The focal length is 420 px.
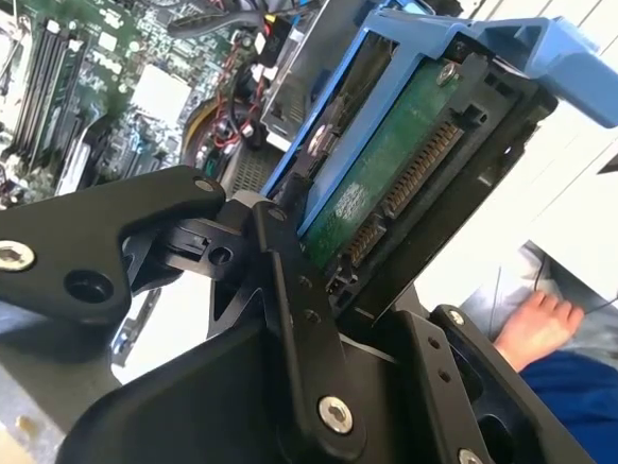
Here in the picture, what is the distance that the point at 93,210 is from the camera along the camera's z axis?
3.27 inches

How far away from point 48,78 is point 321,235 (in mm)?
378

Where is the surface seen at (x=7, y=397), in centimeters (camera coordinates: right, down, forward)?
(-4.4, 2.4, 6.1)

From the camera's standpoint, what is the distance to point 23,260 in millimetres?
66

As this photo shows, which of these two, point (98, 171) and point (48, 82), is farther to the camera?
point (98, 171)

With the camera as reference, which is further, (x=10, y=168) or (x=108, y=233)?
(x=10, y=168)

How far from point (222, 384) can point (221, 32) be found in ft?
1.214

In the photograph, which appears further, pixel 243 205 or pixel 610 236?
pixel 610 236

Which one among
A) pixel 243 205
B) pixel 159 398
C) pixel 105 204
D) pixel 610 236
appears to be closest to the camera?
pixel 159 398

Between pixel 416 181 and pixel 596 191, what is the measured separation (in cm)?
63.6

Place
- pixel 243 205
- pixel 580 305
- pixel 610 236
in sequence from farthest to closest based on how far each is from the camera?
pixel 580 305 > pixel 610 236 > pixel 243 205

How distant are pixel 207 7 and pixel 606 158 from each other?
0.445 m

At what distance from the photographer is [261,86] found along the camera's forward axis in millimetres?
342

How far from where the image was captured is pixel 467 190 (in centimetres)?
9.6

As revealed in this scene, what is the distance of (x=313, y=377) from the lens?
0.070m

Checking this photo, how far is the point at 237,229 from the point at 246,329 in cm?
3.7

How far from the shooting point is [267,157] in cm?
39.1

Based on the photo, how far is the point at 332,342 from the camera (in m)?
0.081

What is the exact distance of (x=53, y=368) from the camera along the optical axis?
0.210 ft

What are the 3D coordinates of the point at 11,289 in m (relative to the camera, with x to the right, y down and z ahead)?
(-0.043, 0.008, 0.060)

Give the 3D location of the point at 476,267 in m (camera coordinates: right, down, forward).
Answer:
(0.215, 0.045, 0.540)

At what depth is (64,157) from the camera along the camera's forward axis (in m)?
0.423

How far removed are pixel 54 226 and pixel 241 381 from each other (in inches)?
1.71
